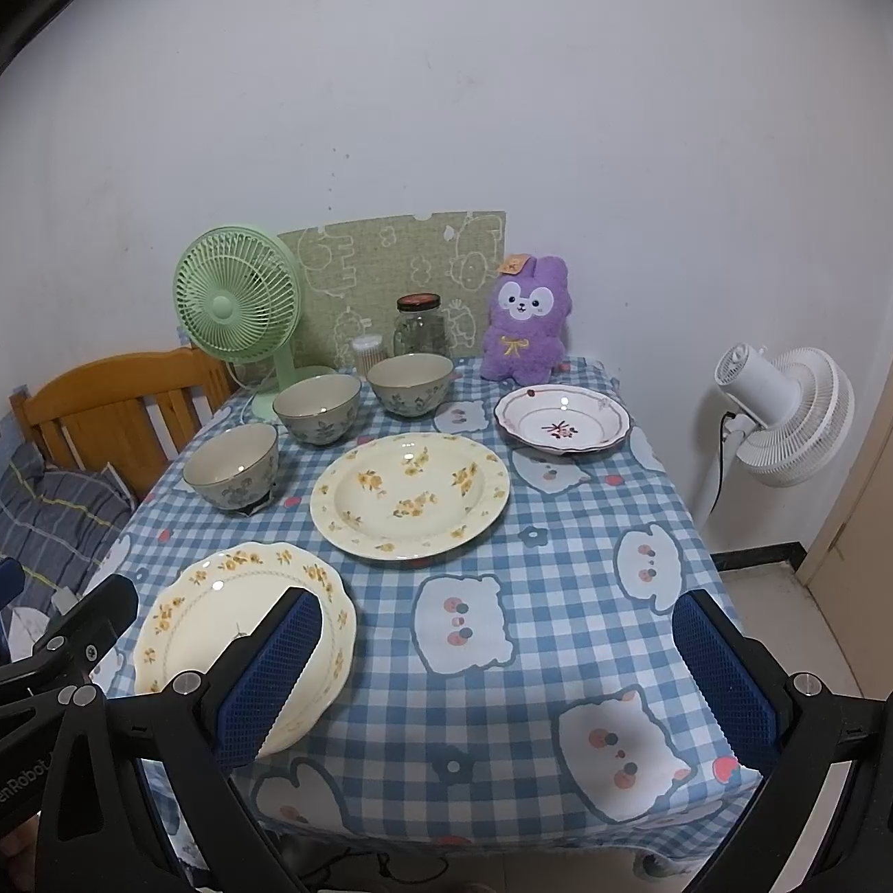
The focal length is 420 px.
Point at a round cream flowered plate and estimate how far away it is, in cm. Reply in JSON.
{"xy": [411, 496], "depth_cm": 46.0}
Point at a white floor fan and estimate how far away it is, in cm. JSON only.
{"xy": [783, 411], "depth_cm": 64.1}
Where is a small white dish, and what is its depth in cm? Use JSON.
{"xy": [563, 418], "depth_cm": 59.3}
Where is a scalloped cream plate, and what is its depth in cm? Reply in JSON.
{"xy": [225, 617], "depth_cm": 31.4}
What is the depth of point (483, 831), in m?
0.197
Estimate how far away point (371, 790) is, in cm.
21.7
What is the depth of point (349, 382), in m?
0.569
